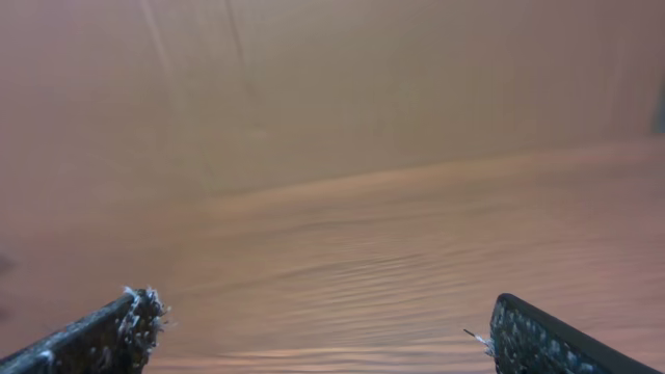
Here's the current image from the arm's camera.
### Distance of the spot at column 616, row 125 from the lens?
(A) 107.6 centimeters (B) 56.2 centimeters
(B)

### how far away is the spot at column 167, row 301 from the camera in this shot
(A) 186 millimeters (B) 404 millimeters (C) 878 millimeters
(B)

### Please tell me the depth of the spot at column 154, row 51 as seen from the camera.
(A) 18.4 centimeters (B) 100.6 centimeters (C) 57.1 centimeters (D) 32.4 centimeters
(C)

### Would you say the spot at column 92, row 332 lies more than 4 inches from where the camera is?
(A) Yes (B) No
(B)

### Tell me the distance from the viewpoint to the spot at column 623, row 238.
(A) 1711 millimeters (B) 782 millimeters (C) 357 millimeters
(C)

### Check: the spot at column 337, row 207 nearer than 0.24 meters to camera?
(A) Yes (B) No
(B)

